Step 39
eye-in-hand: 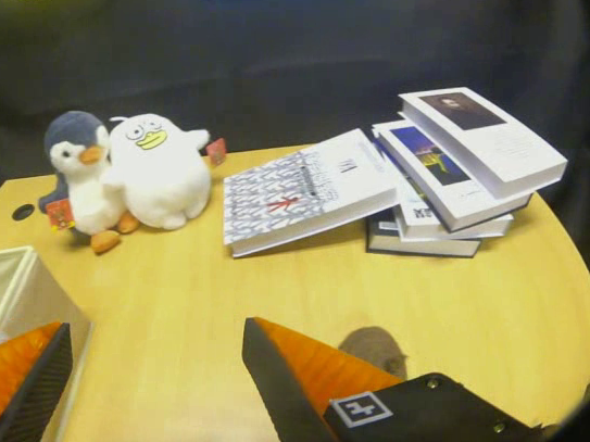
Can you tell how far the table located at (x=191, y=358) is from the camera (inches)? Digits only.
14.8
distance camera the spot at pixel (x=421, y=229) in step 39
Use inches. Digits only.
17.5
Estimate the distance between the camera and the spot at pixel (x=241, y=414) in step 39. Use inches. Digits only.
12.9
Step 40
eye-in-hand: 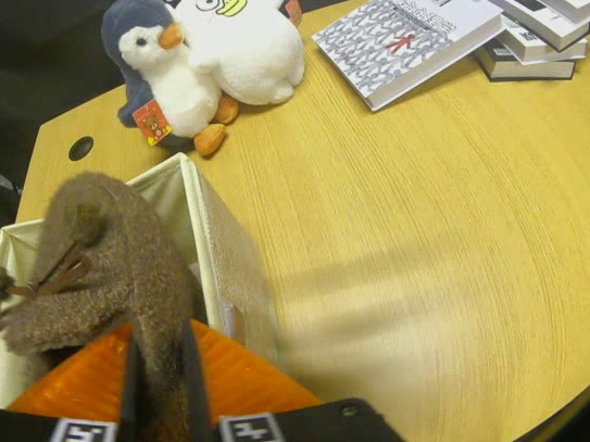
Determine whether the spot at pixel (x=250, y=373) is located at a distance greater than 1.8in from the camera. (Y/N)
Y.
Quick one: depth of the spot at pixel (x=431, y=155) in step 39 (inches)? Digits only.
19.6
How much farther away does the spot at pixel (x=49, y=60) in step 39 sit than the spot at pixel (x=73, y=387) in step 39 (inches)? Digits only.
7.3
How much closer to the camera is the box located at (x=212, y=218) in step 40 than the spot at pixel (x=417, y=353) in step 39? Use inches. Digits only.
6.1
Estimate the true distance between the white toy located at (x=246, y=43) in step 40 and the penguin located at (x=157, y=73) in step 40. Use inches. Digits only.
4.5
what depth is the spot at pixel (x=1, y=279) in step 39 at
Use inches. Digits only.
11.6
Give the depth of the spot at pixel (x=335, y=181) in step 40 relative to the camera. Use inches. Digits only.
15.7
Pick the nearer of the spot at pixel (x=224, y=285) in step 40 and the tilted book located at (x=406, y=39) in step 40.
spot at pixel (x=224, y=285) in step 40
